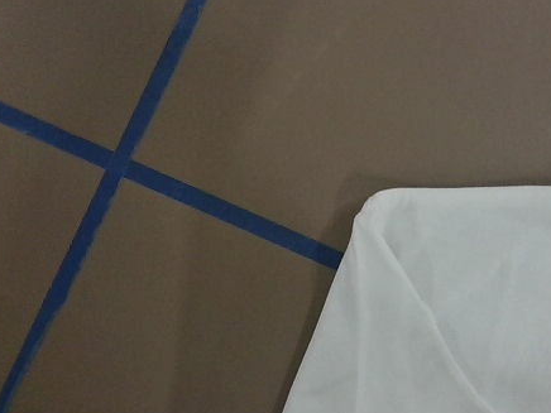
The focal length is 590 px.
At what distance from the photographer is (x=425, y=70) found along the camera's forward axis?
0.315m

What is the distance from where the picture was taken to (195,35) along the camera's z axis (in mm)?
315

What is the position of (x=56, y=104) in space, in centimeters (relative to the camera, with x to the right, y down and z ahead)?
(-11.4, -5.3, 31.1)

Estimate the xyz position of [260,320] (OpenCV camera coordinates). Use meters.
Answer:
(-0.007, 0.059, 0.306)

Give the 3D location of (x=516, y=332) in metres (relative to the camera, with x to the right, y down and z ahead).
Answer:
(0.128, 0.067, 0.308)

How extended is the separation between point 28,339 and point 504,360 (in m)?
0.246

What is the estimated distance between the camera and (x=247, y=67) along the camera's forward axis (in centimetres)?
31.4

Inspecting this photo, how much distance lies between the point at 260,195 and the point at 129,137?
0.246 ft

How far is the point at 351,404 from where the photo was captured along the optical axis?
0.985 ft

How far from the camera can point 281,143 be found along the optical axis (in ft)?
1.023

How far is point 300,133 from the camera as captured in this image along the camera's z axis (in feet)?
1.025

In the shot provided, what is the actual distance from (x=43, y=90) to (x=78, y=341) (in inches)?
5.16

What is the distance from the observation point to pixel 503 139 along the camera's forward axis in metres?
0.314

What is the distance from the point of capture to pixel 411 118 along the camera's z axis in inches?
12.35

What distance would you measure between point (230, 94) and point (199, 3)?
52mm

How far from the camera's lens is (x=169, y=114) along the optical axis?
1.023 feet

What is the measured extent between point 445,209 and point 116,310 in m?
0.179

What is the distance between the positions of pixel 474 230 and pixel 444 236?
17mm
